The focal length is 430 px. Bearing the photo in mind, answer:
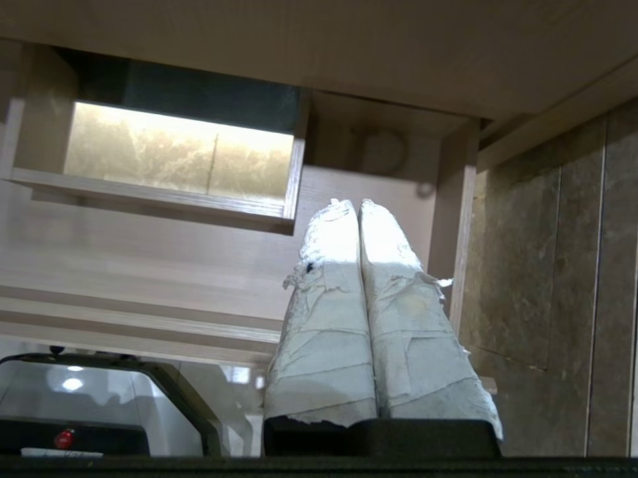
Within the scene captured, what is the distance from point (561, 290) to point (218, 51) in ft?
1.784

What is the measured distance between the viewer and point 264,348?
0.567 metres

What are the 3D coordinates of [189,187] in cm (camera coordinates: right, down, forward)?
(-22.5, -8.9, 74.8)

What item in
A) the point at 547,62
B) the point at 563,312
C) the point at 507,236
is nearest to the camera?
the point at 547,62

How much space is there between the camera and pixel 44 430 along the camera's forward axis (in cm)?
69.0

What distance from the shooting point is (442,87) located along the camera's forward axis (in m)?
0.522

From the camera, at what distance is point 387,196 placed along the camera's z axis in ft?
2.507

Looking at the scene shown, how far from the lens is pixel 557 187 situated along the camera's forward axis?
0.616 m

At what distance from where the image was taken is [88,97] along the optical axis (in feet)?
2.448

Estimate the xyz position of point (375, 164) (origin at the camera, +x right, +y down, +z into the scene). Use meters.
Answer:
(0.101, -0.133, 0.766)

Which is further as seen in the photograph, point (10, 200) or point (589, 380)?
point (10, 200)

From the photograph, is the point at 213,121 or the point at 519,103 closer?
the point at 519,103

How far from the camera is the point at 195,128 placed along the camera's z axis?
0.764 metres

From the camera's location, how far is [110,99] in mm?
751

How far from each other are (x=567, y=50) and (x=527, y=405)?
0.483 m

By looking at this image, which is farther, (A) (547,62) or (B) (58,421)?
(B) (58,421)

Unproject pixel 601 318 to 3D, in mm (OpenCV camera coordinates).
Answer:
(337, 95, 508)

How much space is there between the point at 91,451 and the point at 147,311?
282mm

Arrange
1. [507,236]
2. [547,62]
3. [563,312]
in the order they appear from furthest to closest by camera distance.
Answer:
[507,236], [563,312], [547,62]

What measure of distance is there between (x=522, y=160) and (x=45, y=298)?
2.540 ft

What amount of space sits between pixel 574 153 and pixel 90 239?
74.6 centimetres

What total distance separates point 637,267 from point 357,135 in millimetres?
463

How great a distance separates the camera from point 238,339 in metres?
0.590
